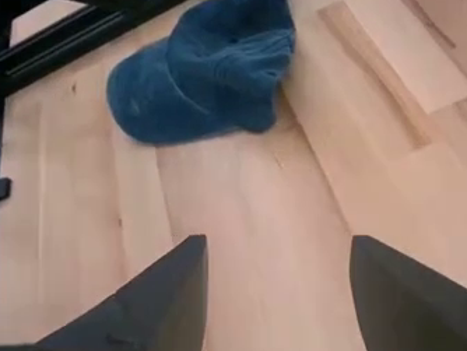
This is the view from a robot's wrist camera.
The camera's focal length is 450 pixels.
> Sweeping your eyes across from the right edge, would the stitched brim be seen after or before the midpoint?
after
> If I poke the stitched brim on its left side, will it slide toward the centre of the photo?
yes
